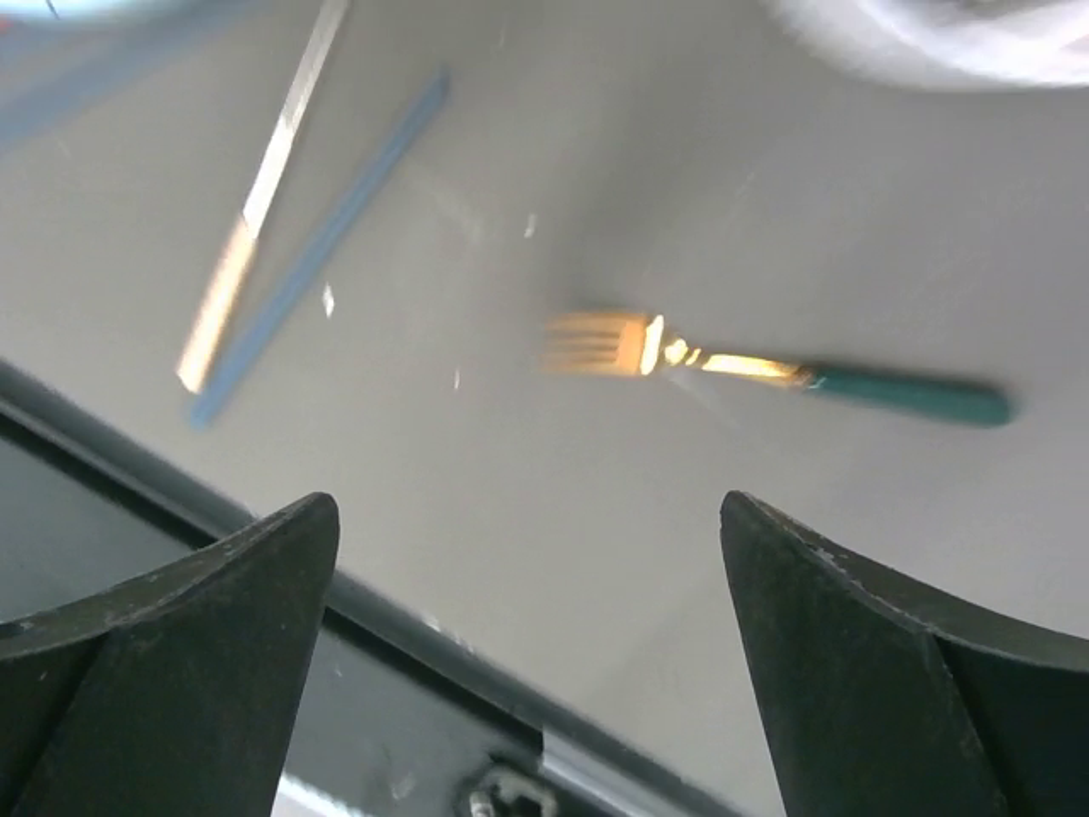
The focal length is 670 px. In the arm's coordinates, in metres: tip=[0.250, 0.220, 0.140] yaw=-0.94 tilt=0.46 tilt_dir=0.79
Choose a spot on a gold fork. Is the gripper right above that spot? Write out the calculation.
Gold fork: pixel (625, 344)
Where the gripper would land: (558, 329)
Error right in the picture ≈ 0.027 m
Error up in the picture ≈ -0.005 m
Picture right, in the arm's axes = (cos(yaw), sin(yaw)) = (cos(-0.94), sin(-0.94)) = (0.590, -0.808)
Picture up, in the arm's axes = (-sin(yaw), cos(yaw)) = (0.808, 0.590)
Move = error right × picture right + error up × picture up = 0.027 × (0.590, -0.808) + (-0.005) × (0.808, 0.590) = (0.012, -0.025) m
Goal = tip + move = (0.250, 0.220) + (0.012, -0.025) = (0.262, 0.195) m
Length of the move = √(0.012² + (-0.025)²) = 0.028 m
Lined up (within 0.02 m)? 0.028 ≥ 0.02, so no
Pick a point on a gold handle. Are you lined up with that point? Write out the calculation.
Gold handle: pixel (240, 251)
Where the gripper would land: (558, 329)
Error right in the picture ≈ -0.130 m
Error up in the picture ≈ 0.028 m
Picture right, in the arm's axes = (cos(yaw), sin(yaw)) = (cos(-0.94), sin(-0.94)) = (0.590, -0.808)
Picture up, in the arm's axes = (-sin(yaw), cos(yaw)) = (0.808, 0.590)
Move = error right × picture right + error up × picture up = -0.130 × (0.590, -0.808) + 0.028 × (0.808, 0.590) = (-0.054, 0.122) m
Goal = tip + move = (0.250, 0.220) + (-0.054, 0.122) = (0.196, 0.342) m
Length of the move = √((-0.054)² + 0.122²) = 0.133 m
Lined up (within 0.02 m)? 0.133 ≥ 0.02, so no
